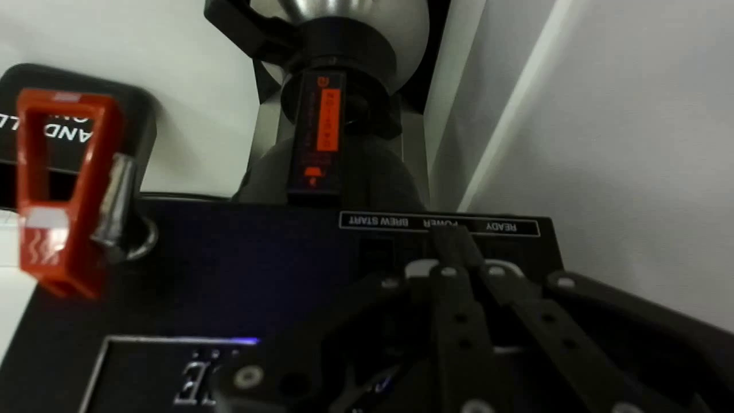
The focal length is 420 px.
The estimated length of the red tap handle near x=62, y=257 is 6.3 centimeters.
